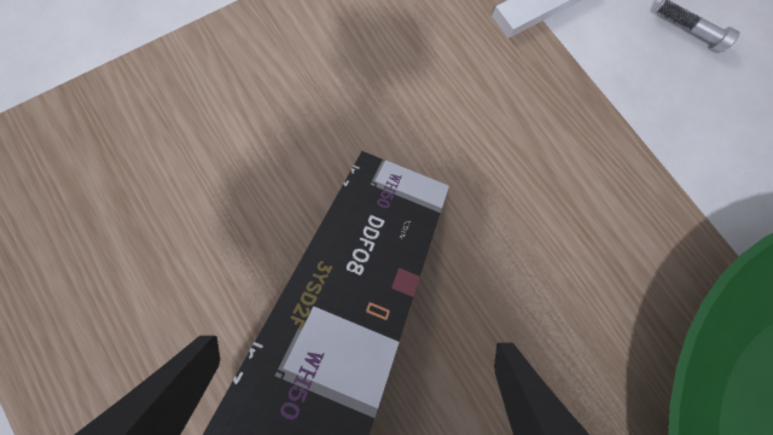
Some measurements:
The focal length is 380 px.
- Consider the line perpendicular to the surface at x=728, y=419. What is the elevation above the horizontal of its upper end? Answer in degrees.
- 90 degrees
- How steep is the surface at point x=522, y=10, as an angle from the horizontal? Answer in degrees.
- 0 degrees
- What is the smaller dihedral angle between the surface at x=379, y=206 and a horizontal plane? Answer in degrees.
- 23 degrees
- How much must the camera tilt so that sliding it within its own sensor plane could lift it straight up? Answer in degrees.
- 77 degrees
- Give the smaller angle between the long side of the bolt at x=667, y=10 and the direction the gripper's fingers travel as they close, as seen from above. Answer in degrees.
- 30 degrees
